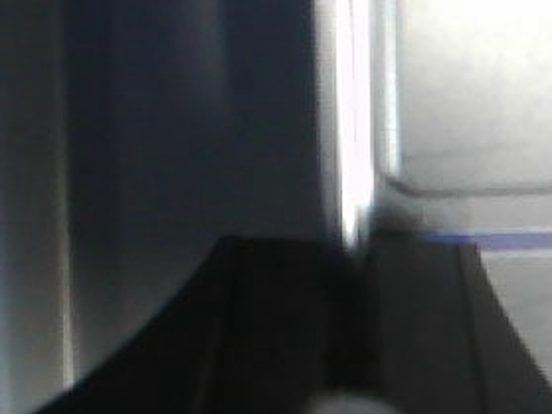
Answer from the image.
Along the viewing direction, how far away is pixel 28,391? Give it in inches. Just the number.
6.7

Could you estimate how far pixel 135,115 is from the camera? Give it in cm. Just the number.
16.4

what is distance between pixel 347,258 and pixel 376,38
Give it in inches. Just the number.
1.1

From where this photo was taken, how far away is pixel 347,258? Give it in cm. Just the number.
11.0

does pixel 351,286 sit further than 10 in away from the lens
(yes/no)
No.

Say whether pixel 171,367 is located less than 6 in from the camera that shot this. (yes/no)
Yes.

